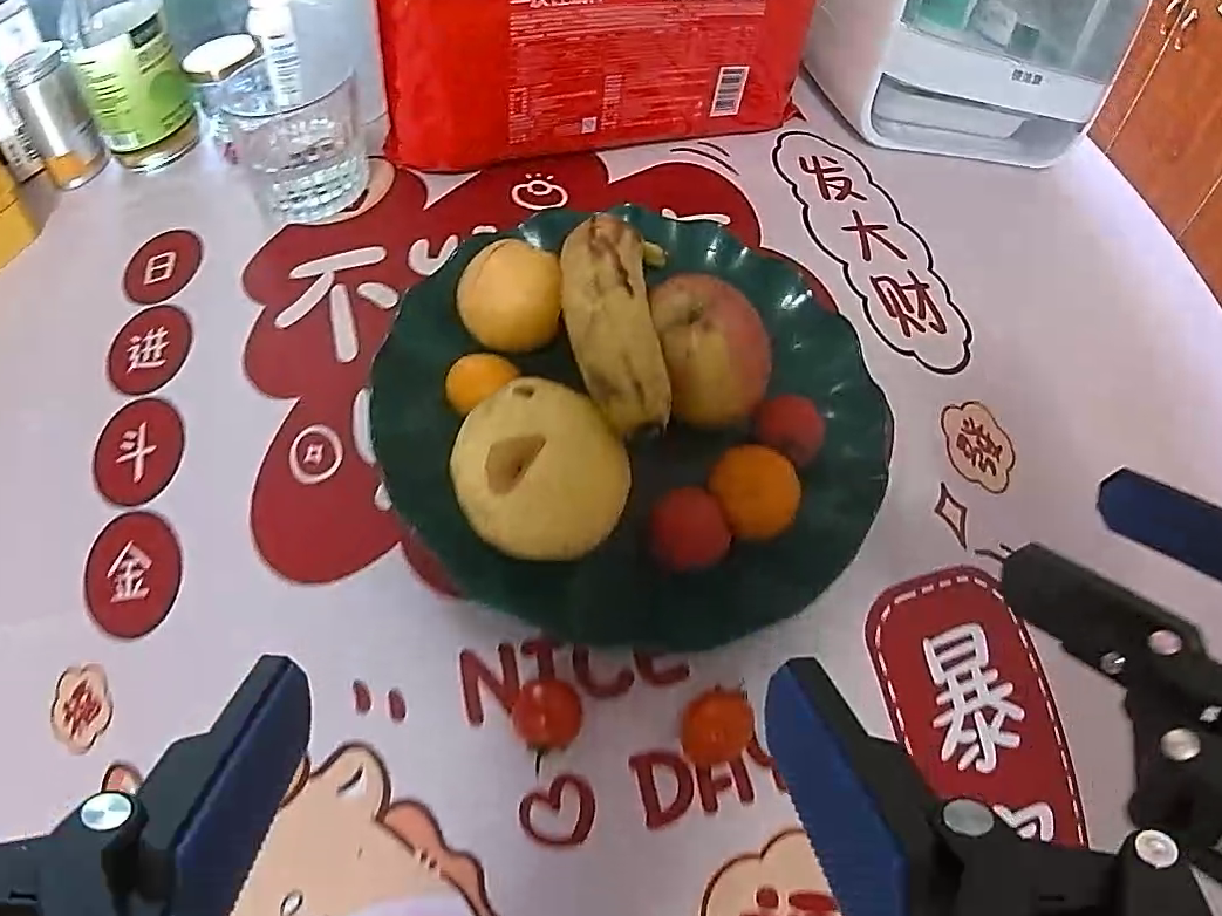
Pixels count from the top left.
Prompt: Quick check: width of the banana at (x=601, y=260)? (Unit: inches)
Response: 1.3 in

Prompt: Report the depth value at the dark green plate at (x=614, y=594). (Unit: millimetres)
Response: 284 mm

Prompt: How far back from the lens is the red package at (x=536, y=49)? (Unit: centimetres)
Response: 34.5 cm

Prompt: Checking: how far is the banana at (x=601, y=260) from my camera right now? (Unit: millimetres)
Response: 285 mm

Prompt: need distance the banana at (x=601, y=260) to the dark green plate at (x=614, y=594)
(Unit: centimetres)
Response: 13.6 cm

